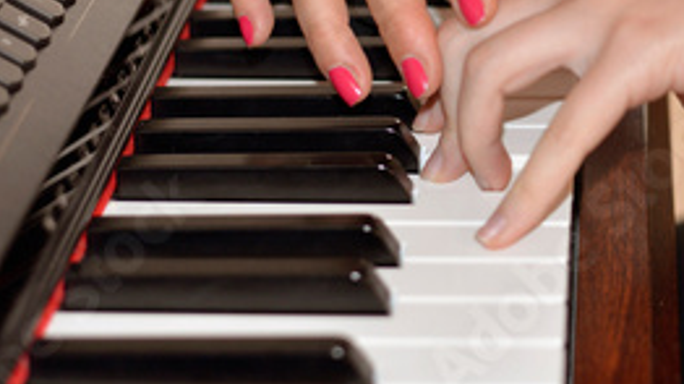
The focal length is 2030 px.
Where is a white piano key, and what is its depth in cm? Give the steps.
Pixel: (358, 327)
Opposite edges: (45, 333), (562, 322)
Apparent size = √((562 − 45)² + (333 − 322)²) = 517 px
Physical size ≈ 13.8 cm
Depth = focal length × physical size ÷ apparent size = 2030 × 13.8 ÷ 517 = 54.2 cm
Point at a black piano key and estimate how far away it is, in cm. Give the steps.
Pixel: (225, 286)
Opposite edges: (66, 283), (390, 293)
Apparent size = √((390 − 66)² + (293 − 283)²) = 324 px
Physical size ≈ 8.7 cm
Depth = focal length × physical size ÷ apparent size = 2030 × 8.7 ÷ 324 = 54.5 cm
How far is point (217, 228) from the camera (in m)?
0.565
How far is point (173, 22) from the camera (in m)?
0.644
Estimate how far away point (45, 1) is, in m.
0.600
